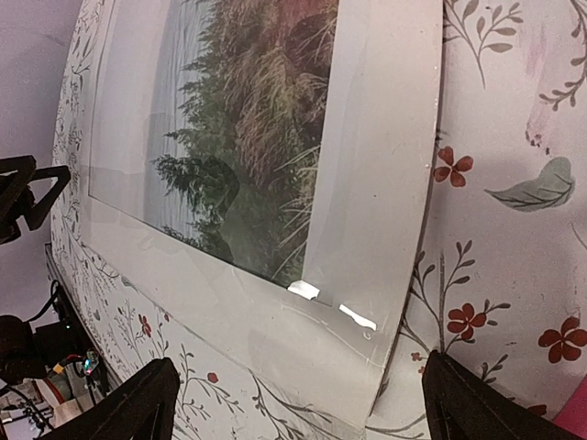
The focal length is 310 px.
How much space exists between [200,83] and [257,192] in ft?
0.220

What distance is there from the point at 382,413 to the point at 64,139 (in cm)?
44.2

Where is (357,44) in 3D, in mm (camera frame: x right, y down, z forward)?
(21, -59, 94)

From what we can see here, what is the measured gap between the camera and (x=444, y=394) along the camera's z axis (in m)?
0.077

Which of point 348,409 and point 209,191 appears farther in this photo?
point 209,191

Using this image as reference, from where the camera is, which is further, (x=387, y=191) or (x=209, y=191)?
(x=209, y=191)

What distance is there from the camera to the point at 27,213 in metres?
0.240

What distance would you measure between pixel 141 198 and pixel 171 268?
0.052 m

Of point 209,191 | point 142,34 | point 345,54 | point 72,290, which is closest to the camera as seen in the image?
point 345,54

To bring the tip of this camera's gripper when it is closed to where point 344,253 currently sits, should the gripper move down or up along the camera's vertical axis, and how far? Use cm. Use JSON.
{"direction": "up", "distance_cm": 4.0}

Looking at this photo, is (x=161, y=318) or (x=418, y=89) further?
(x=161, y=318)

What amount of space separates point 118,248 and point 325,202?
191 mm

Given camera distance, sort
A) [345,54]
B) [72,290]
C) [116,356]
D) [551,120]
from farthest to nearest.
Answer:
[72,290] > [116,356] > [345,54] > [551,120]

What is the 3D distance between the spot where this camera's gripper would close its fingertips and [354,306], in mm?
31

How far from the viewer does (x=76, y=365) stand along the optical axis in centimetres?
34.4

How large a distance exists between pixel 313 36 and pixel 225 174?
2.76 inches

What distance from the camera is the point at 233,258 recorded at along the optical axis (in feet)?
0.455

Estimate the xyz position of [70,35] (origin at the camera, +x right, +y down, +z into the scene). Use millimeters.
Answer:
(-360, -293, 349)

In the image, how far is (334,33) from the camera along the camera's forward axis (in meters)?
0.098

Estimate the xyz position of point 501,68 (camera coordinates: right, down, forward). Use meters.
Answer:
(0.062, -0.045, 0.073)

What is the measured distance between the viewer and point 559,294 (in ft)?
0.226

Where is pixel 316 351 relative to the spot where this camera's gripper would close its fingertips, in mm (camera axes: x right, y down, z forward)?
(7, 1, 23)

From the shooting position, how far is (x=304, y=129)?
0.110 meters

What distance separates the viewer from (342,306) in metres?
0.108

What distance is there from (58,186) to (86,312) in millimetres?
167

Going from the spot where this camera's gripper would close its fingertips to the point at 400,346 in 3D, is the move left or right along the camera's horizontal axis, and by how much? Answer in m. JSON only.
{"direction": "right", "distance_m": 0.036}

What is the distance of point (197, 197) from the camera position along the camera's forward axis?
15.0cm
